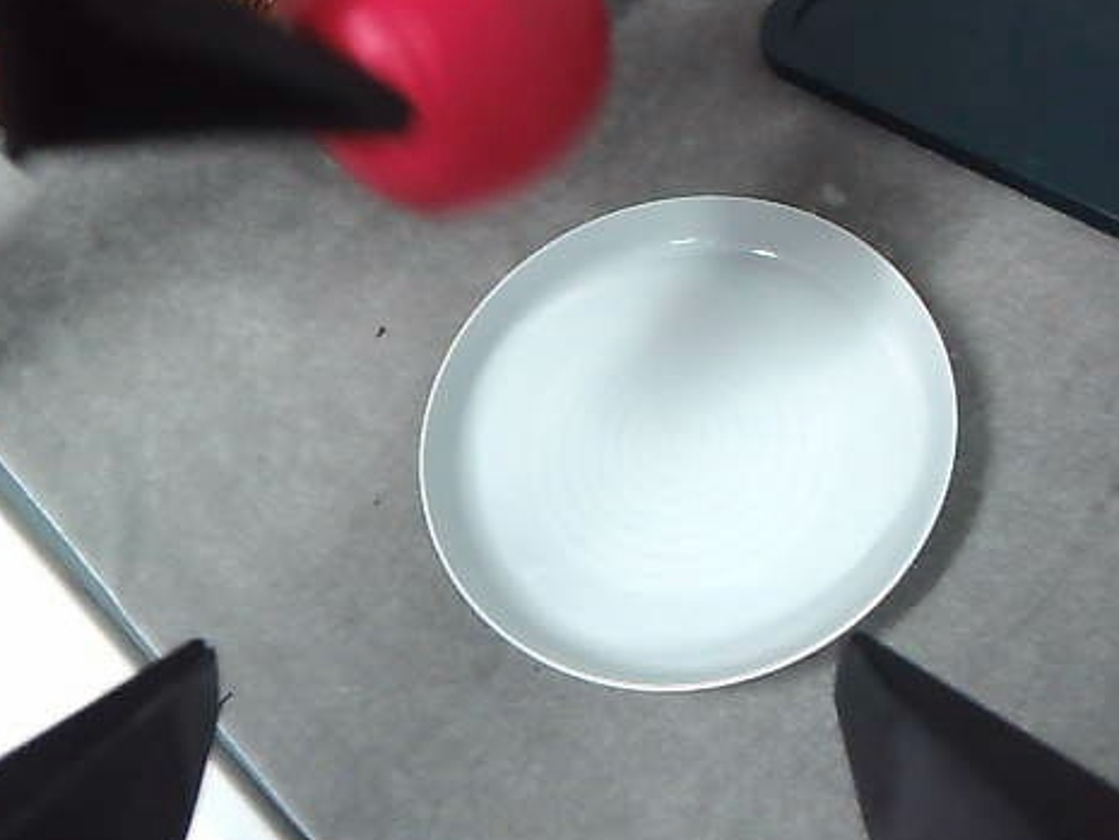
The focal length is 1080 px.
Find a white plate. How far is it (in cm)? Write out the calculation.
Location: (691, 420)
Endpoints: (422, 444), (954, 444)
Span in pixels = 954 - 422 = 532 px
True span ~ 18.4 cm
Depth = focal length * true span / span in pixels = 1080 * 18.4 / 532 = 37.4 cm
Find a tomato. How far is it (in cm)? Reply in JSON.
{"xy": [477, 15], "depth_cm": 22.4}
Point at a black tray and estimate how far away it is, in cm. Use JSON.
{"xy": [1050, 6], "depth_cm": 40.9}
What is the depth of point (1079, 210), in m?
0.372
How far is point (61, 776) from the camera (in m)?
0.090
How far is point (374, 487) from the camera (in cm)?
42.3
